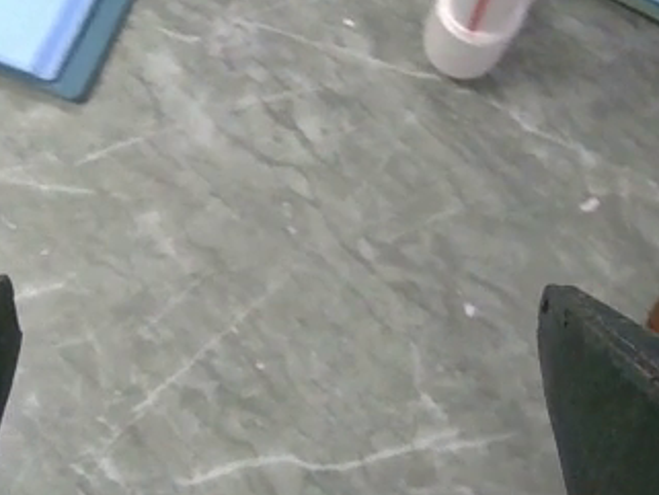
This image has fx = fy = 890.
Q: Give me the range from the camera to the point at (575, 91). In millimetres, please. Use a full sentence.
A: The point at (575, 91) sits 384mm from the camera.
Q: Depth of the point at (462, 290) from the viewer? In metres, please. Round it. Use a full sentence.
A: Seen from the camera, the point at (462, 290) lies at a depth of 0.37m.
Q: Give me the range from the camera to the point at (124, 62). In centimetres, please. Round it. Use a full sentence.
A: The point at (124, 62) is at a depth of 38cm.
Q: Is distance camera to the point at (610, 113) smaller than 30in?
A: yep
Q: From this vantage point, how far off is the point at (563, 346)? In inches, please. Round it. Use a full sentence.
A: From the lens, the point at (563, 346) is about 5in away.
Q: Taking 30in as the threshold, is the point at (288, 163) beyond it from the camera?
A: nope
